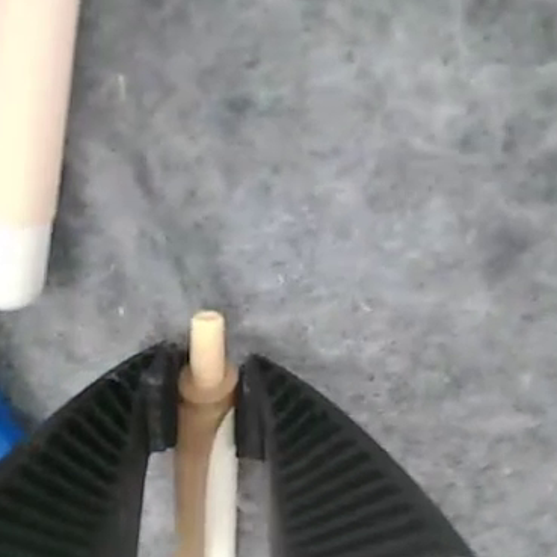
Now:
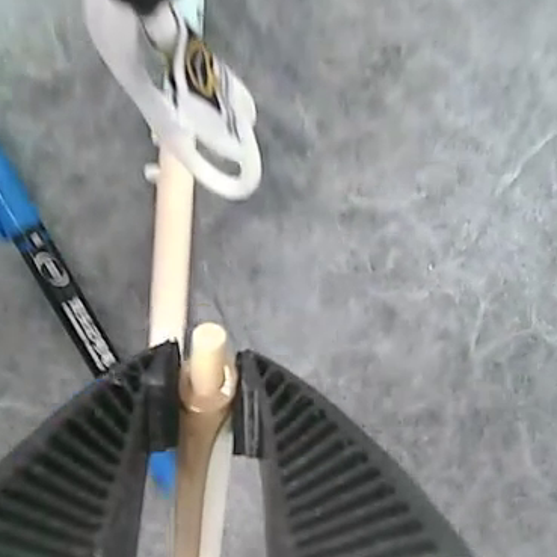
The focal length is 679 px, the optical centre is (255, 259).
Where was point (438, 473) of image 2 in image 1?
[523, 522]
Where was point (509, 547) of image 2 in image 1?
out of view
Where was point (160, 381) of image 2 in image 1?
on the gripper
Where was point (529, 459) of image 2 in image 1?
out of view
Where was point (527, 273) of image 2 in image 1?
out of view
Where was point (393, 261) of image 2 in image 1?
out of view
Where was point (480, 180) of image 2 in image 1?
out of view
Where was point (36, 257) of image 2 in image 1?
out of view
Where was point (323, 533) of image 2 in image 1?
on the gripper
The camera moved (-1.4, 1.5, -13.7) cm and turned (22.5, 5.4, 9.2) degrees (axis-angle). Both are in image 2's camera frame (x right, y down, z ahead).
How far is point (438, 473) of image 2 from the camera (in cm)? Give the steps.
In image 1: (523, 522)
Lens distortion: small
Corrected for the turn = (523, 522) rotated by (-22.5, -5.4, -9.2) degrees = (581, 825)
Shift in y = 825 - 473 = 352 px
Pixels from centre = 825 - 259 = 566 px
Depth = (focal length * move down - pixels from centre * move ahead) / shift = (679 * 1.5 - 566 * (-13.7)) / 352 = (1018.5 - (-7754.2)) / 352 = 8772.7 / 352 = 24.9 cm
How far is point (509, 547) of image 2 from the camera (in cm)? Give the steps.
In image 1: out of view, so can't triangulate
Depth: about 25.3 cm
